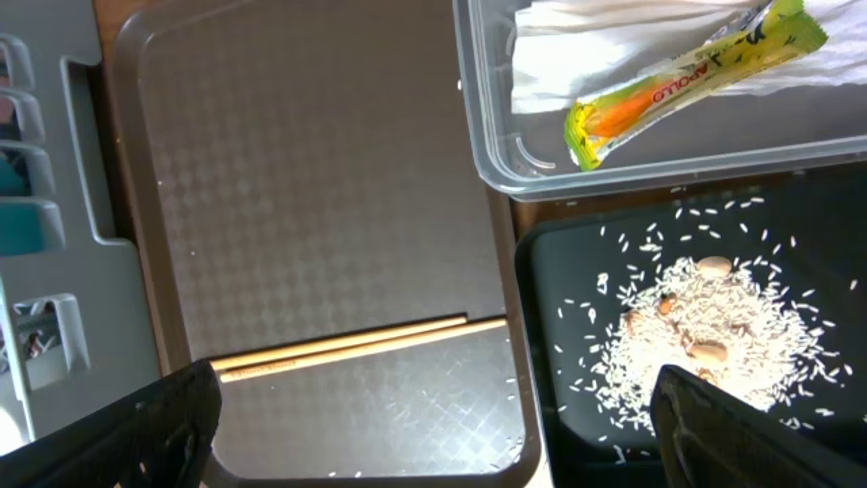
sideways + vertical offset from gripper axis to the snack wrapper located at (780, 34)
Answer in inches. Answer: Right: 7.1 inches, then up: 3.0 inches
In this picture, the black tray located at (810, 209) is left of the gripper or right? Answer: Right
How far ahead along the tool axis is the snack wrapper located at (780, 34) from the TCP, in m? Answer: Roughly 0.179 metres
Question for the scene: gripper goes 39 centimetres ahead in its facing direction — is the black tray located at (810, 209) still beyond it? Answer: No
